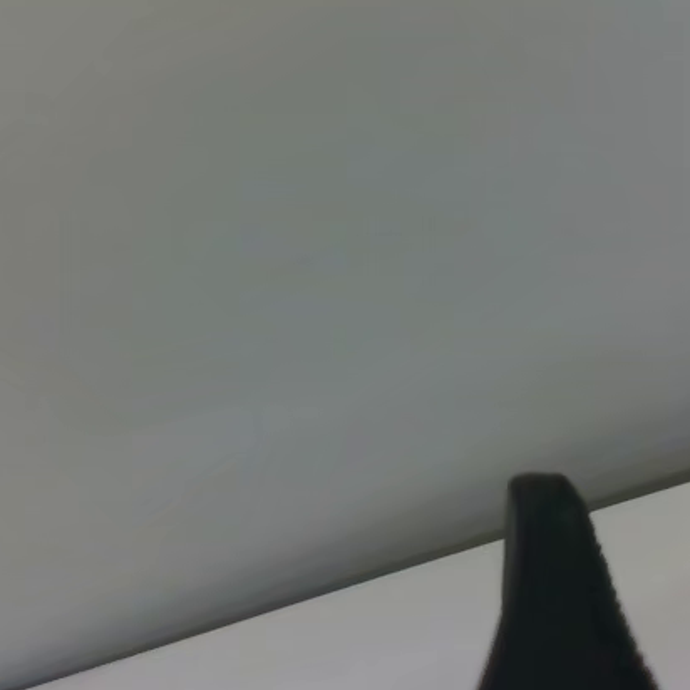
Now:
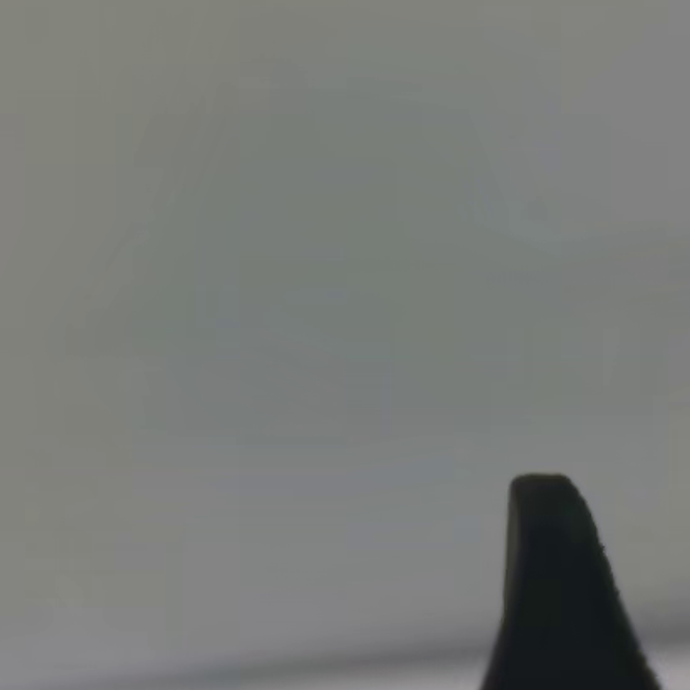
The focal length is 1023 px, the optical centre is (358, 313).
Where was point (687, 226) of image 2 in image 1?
out of view
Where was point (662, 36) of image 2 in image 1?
out of view
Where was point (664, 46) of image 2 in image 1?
out of view
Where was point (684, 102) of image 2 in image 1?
out of view
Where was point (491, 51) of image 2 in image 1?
out of view
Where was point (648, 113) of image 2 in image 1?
out of view
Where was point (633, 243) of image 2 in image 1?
out of view
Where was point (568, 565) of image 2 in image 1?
on the gripper
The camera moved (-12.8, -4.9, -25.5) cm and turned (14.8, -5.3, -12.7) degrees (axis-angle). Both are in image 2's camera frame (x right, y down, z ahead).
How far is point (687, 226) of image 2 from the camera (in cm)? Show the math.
Same point in image 1: out of view, so can't triangulate
Depth ≈ 26.1 cm
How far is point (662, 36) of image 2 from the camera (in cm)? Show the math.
Same point in image 1: out of view, so can't triangulate
Depth ≈ 24.6 cm
